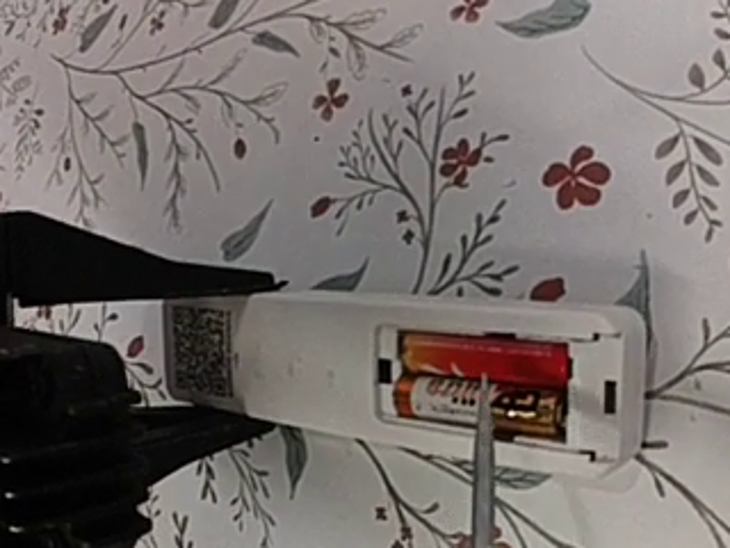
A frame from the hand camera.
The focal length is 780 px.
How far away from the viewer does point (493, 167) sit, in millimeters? 203mm
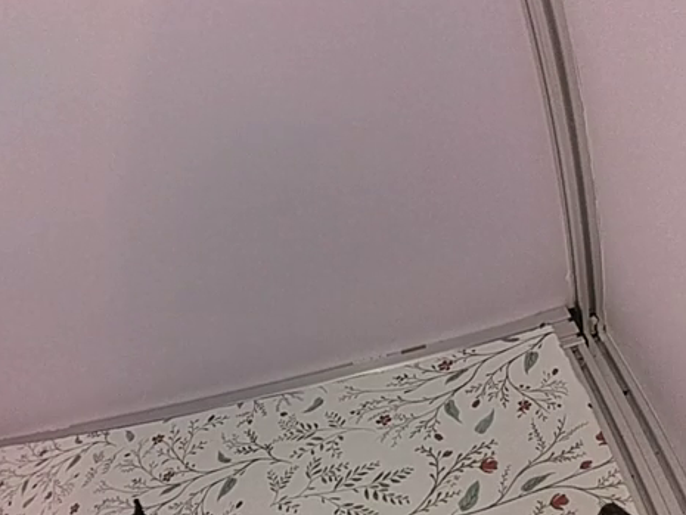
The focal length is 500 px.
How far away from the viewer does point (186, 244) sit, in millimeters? 540mm
